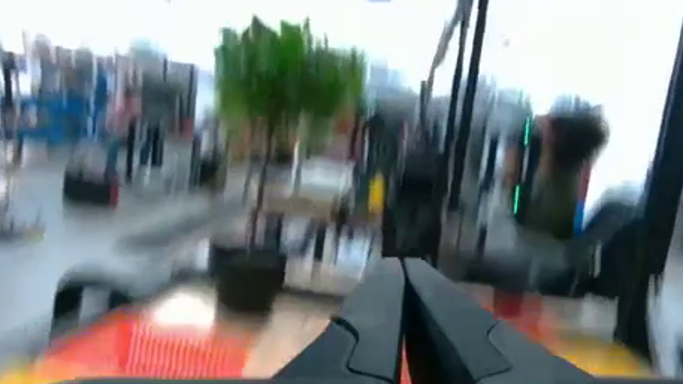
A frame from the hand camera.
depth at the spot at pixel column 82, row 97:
445 centimetres
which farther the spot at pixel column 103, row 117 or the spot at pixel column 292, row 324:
The spot at pixel column 103, row 117
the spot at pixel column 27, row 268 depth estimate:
308 centimetres
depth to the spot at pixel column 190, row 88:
468 centimetres
